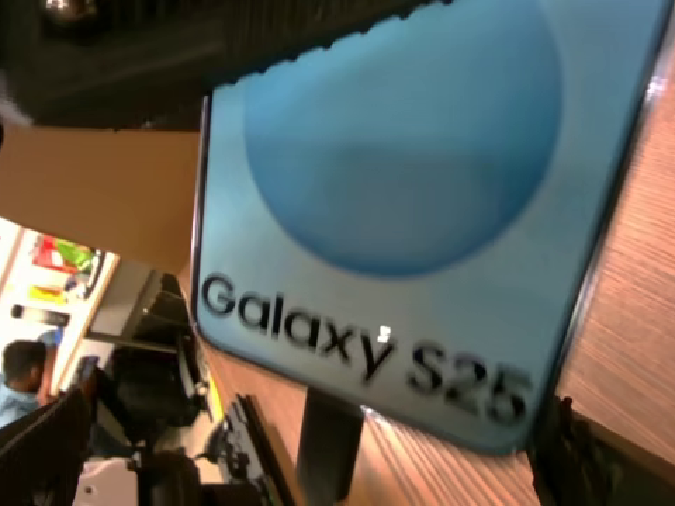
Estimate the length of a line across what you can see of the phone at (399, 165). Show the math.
True span: about 6.6 cm
Endpoints: (208, 100), (604, 235)
Span in pixels = sqrt((604 - 208)^2 + (235 - 100)^2) = 418 px
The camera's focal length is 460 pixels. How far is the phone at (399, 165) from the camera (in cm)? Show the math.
Depth = focal length * true span / span in pixels = 460 * 6.6 / 418 = 7.3 cm
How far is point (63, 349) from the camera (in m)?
2.009
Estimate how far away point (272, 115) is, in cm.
7.7
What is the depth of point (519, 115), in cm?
6.0
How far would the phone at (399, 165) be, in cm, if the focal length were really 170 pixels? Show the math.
Depth = focal length * true span / span in pixels = 170 * 6.6 / 418 = 2.7 cm
